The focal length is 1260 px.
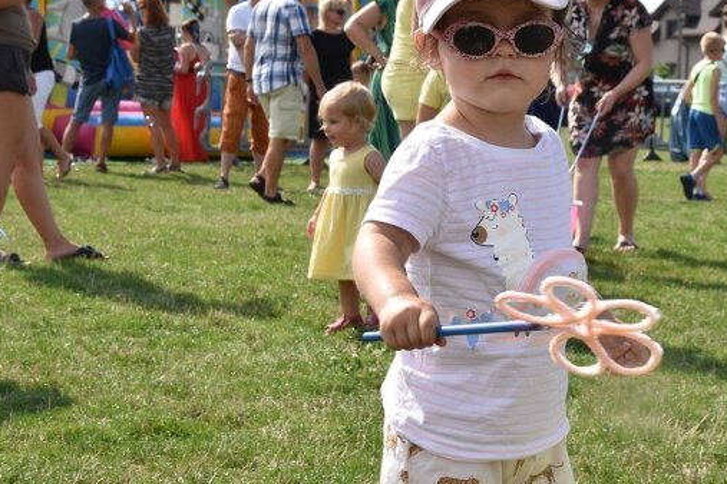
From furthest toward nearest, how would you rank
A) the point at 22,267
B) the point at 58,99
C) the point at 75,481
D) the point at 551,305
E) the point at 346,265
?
the point at 58,99, the point at 22,267, the point at 346,265, the point at 75,481, the point at 551,305

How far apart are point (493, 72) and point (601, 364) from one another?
1.84 ft

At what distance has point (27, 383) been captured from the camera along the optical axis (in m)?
4.49

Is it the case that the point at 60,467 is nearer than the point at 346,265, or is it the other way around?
the point at 60,467

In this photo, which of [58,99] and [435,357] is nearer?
[435,357]

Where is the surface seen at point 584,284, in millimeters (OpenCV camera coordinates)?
(361, 69, 2045)

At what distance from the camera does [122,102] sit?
1744cm

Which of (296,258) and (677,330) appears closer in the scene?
(677,330)

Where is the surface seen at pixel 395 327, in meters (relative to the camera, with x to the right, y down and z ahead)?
(0.05, 0.13, 1.89)

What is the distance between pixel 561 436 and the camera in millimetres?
2365

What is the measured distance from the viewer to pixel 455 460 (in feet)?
7.38

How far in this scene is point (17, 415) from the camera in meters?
4.08

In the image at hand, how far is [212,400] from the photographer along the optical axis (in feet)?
14.1

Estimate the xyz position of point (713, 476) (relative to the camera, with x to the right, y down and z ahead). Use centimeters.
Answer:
(100, 67, 359)

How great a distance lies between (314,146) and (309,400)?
7620mm

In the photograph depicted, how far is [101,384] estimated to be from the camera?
14.7ft

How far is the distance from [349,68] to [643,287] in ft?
18.9

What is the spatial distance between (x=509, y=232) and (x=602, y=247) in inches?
255

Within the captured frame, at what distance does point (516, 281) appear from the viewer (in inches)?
89.7

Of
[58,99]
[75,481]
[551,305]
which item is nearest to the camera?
[551,305]

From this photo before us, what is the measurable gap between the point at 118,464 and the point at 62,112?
41.6ft

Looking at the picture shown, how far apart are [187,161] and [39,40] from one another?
7872 millimetres

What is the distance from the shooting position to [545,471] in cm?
237
